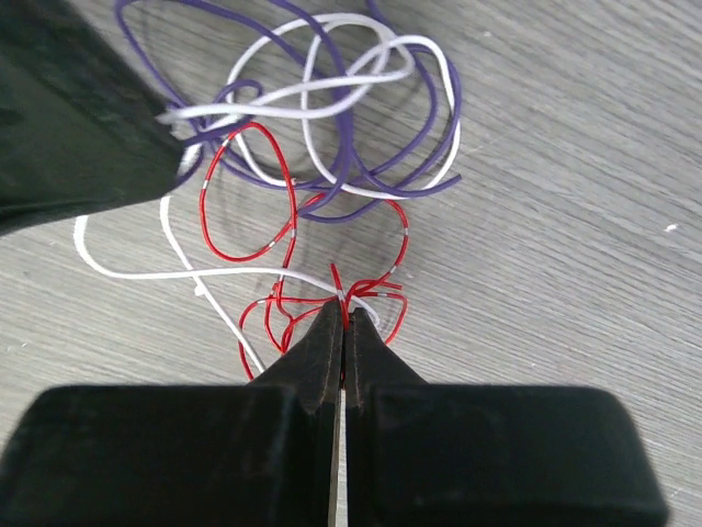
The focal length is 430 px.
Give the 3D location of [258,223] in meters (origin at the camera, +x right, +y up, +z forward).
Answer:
(-0.034, 0.014, 0.153)

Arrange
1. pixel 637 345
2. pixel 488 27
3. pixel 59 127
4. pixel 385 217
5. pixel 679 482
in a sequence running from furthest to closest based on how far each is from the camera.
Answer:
1. pixel 679 482
2. pixel 637 345
3. pixel 385 217
4. pixel 488 27
5. pixel 59 127

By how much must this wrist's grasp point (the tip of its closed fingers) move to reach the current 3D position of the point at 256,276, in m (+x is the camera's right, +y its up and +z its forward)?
(-0.034, 0.013, 0.015)

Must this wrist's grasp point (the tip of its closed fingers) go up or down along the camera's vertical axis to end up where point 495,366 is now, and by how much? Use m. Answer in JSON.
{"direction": "down", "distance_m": 0.026}

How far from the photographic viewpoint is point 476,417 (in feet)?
0.11

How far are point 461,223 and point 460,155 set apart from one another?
0.95 inches

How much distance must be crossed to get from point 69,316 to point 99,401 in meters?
0.18

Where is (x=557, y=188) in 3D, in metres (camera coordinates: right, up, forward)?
(0.068, 0.025, 0.141)

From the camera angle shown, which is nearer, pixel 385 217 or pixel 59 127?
pixel 59 127

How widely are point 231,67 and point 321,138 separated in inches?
1.32

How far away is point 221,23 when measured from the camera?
0.12 m

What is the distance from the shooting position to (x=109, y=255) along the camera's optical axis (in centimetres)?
16.3

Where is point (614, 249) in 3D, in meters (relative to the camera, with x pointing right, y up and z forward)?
(0.093, 0.005, 0.151)

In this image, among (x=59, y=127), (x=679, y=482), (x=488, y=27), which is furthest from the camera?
(x=679, y=482)

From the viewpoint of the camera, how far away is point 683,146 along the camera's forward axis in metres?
0.13

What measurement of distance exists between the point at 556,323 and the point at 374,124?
0.10 metres

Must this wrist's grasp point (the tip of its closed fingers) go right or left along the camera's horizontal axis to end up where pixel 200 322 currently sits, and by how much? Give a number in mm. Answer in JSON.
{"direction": "left", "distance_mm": 60}

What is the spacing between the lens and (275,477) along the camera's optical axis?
0.04 m

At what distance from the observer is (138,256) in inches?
6.40

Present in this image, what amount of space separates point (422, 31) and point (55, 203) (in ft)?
0.33

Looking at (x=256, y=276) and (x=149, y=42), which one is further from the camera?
(x=256, y=276)

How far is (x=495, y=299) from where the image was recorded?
0.16 m

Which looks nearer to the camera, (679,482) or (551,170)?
(551,170)

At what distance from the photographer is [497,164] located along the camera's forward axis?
138 mm

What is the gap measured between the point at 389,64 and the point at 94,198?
8.7 centimetres

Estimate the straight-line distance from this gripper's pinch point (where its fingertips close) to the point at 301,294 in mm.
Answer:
26

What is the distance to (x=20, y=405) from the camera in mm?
210
